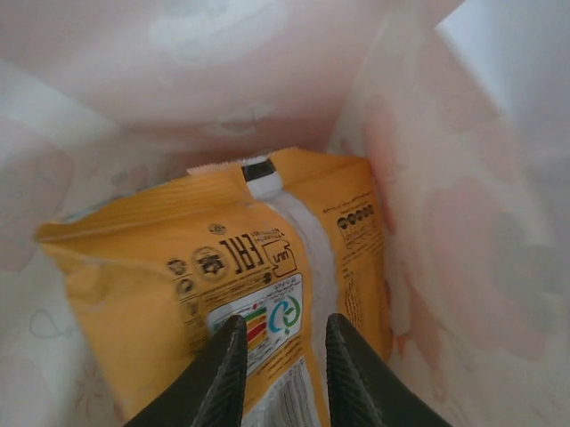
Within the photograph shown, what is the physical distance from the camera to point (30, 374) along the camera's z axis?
0.420ft

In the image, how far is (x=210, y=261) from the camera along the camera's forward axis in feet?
0.337

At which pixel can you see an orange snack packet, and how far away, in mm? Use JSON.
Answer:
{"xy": [134, 258], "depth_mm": 93}

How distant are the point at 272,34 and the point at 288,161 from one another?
52 millimetres

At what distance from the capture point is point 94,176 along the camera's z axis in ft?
0.471

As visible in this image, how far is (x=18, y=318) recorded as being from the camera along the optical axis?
12.2 cm

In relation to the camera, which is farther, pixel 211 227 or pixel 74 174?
pixel 74 174

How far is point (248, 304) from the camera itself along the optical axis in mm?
108

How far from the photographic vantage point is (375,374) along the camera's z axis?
0.064m

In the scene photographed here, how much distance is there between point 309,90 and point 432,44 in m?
0.067

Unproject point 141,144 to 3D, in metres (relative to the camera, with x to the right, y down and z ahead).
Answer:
(-0.065, -0.031, 0.161)

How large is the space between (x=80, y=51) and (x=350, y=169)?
119 millimetres

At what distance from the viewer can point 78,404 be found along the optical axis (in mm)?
149

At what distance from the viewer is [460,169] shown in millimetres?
106

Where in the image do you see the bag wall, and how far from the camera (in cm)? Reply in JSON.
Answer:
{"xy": [481, 222], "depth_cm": 10.2}

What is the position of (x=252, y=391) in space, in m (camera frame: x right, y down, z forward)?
(-0.009, 0.058, 0.110)

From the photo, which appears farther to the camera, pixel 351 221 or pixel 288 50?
pixel 351 221

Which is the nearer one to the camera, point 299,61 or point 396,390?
point 396,390

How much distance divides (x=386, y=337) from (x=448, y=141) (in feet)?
0.401
